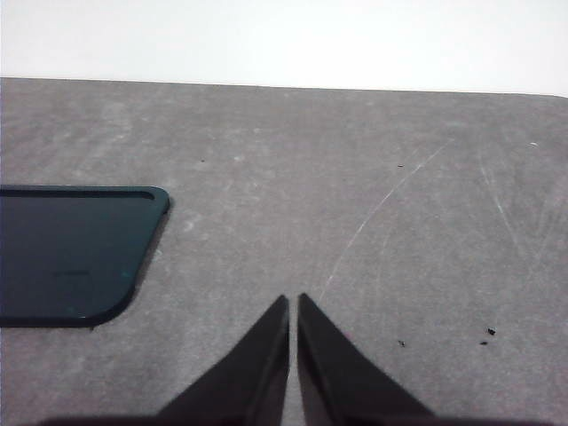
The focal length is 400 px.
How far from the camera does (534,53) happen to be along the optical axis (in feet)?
2.15

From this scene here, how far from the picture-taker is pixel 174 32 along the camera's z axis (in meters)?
0.63

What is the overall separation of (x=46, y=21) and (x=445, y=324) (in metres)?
0.71

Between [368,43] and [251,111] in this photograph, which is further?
[368,43]

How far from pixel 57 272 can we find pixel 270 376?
0.860 ft

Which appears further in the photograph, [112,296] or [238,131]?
[238,131]

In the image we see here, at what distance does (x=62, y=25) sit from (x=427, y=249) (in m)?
0.64

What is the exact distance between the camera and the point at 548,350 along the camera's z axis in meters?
0.25

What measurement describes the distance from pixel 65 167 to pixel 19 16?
369mm

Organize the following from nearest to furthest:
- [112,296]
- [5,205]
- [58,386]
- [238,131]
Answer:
[58,386] < [112,296] < [5,205] < [238,131]

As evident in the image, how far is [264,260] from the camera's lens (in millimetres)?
313

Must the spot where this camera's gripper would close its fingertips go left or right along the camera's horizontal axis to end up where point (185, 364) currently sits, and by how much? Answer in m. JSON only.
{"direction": "left", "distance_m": 0.063}

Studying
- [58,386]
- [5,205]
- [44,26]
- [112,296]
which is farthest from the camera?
[44,26]

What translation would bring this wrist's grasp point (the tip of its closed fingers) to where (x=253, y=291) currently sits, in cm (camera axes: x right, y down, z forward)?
(-2.8, 2.7, 16.2)

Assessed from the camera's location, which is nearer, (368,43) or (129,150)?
(129,150)

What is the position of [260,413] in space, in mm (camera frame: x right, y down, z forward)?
(-6, 38, 75)

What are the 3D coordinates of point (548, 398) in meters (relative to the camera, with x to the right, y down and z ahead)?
(0.144, 0.105, 0.225)

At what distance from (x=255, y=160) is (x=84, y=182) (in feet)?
0.58

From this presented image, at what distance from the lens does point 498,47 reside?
65.0 cm

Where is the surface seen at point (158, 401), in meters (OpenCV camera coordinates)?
(-0.071, 0.102, 0.215)

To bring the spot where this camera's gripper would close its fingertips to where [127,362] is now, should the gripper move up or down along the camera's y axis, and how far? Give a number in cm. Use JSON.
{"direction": "down", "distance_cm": 5.8}

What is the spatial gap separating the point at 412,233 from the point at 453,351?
0.12 m

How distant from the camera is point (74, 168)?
1.395 ft

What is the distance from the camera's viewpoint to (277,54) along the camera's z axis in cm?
65.4

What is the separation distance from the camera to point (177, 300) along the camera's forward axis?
0.28m

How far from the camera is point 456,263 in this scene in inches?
12.59

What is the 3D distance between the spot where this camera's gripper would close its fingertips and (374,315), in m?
0.16
